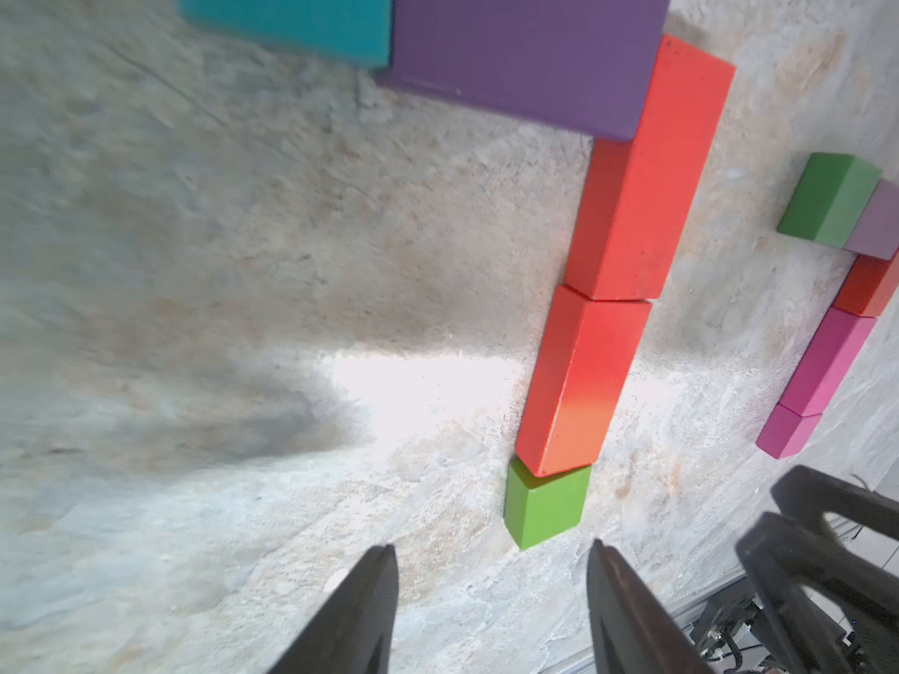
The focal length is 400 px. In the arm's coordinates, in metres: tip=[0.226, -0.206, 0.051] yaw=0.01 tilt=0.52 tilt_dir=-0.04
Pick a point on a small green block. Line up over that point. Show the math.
Small green block: pixel (547, 502)
Going straight down, the gripper lands at: (434, 448)
Gap right in the picture ≈ 0.035 m
Gap up in the picture ≈ -0.028 m
Picture right, in the arm's axes = (cos(yaw), sin(yaw)) = (cos(0.01), sin(0.01)) = (1.000, 0.010)
Picture up, in the arm's axes = (-sin(yaw), cos(yaw)) = (-0.010, 1.000)
Move = gap right × picture right + gap up × picture up = 0.035 × (1.000, 0.010) + (-0.028) × (-0.010, 1.000) = (0.035, -0.028) m
Target = tip + move = (0.226, -0.206) + (0.035, -0.028) = (0.261, -0.234) m
Length of the move = √(0.035² + (-0.028)²) = 0.045 m
Lined up before moving (within 0.02 m)? 0.045 ≥ 0.02, so no
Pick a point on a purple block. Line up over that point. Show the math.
Purple block: pixel (882, 221)
Going straight down, the gripper lands at: (434, 448)
Gap right in the picture ≈ 0.204 m
Gap up in the picture ≈ 0.045 m
Picture right, in the arm's axes = (cos(yaw), sin(yaw)) = (cos(0.01), sin(0.01)) = (1.000, 0.010)
Picture up, in the arm's axes = (-sin(yaw), cos(yaw)) = (-0.010, 1.000)
Move = gap right × picture right + gap up × picture up = 0.204 × (1.000, 0.010) + 0.045 × (-0.010, 1.000) = (0.204, 0.047) m
Target = tip + move = (0.226, -0.206) + (0.204, 0.047) = (0.430, -0.159) m
Length of the move = √(0.204² + 0.047²) = 0.209 m
Lined up before moving (within 0.02 m)? 0.209 ≥ 0.02, so no
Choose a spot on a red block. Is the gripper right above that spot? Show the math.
Red block: pixel (886, 266)
Going straight down, the gripper lands at: (434, 448)
Gap right in the picture ≈ 0.234 m
Gap up in the picture ≈ 0.021 m
Picture right, in the arm's axes = (cos(yaw), sin(yaw)) = (cos(0.01), sin(0.01)) = (1.000, 0.010)
Picture up, in the arm's axes = (-sin(yaw), cos(yaw)) = (-0.010, 1.000)
Move = gap right × picture right + gap up × picture up = 0.234 × (1.000, 0.010) + 0.021 × (-0.010, 1.000) = (0.234, 0.023) m
Target = tip + move = (0.226, -0.206) + (0.234, 0.023) = (0.460, -0.183) m
Length of the move = √(0.234² + 0.023²) = 0.235 m
Lined up (within 0.02 m)? 0.235 ≥ 0.02, so no
